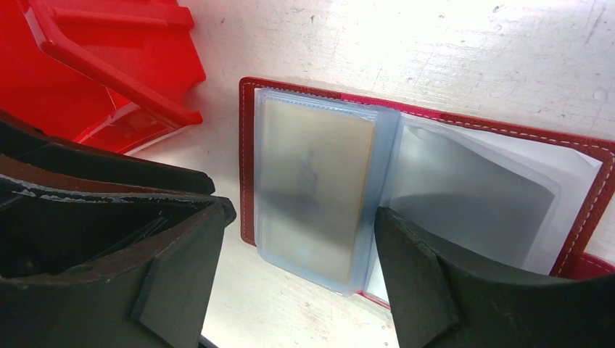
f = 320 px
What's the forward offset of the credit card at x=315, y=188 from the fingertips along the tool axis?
Still 0.6cm.
